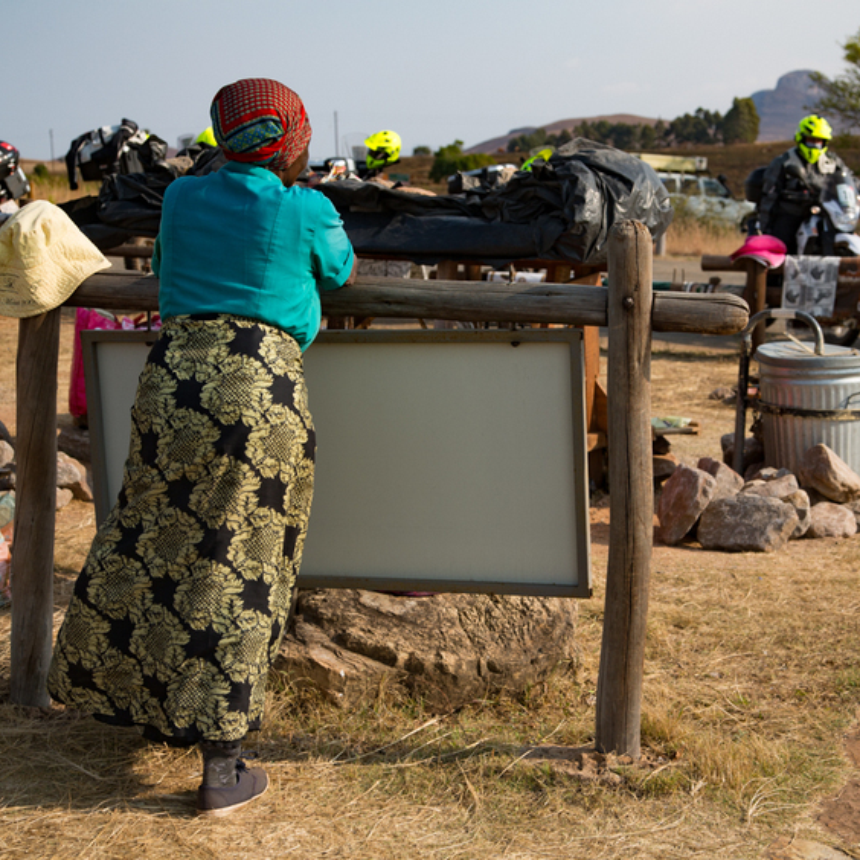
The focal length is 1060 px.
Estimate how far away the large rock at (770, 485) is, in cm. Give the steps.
Edge pixels: (747, 482), (799, 489)
Physical size ≈ 27.8 cm
Size in pixels = √((799 - 747)² + (489 - 482)²) = 52 px
Distance = focal length · physical size / size in pixels = 1060 · 27.8 / 52 = 566.7 cm
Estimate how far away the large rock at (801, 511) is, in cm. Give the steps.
Edge pixels: (793, 491), (804, 535)
Physical size ≈ 23.2 cm
Size in pixels = √((804 - 793)² + (535 - 491)²) = 45 px
Distance = focal length · physical size / size in pixels = 1060 · 23.2 / 45 = 546.5 cm
